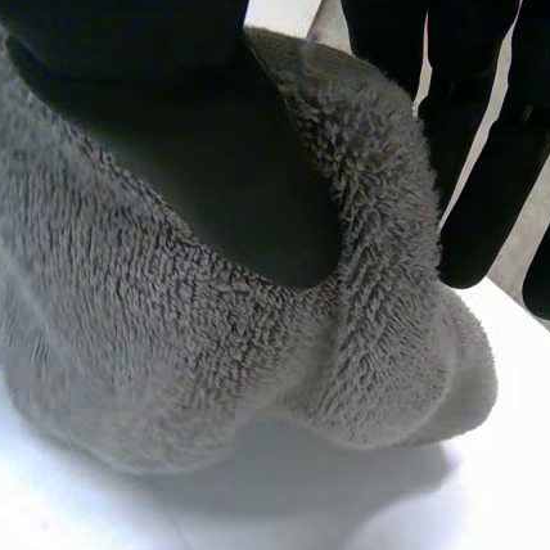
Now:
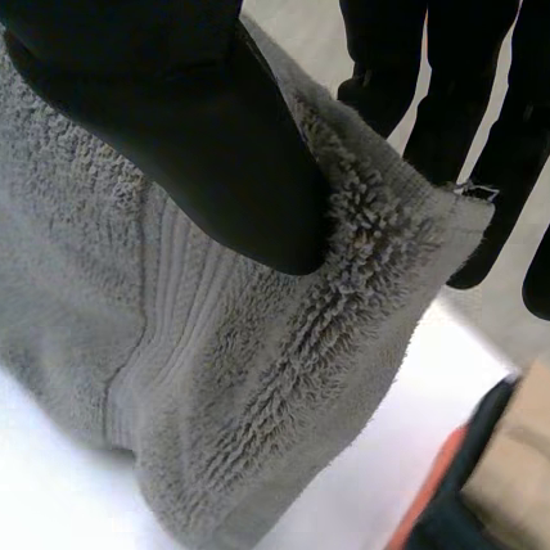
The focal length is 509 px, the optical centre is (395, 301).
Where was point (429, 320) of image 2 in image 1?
out of view
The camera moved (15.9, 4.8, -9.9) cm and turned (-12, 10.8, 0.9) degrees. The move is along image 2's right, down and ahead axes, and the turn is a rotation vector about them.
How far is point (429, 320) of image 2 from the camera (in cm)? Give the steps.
Match in image 1: out of view, so can't triangulate
Estimated depth ≈ 69.4 cm
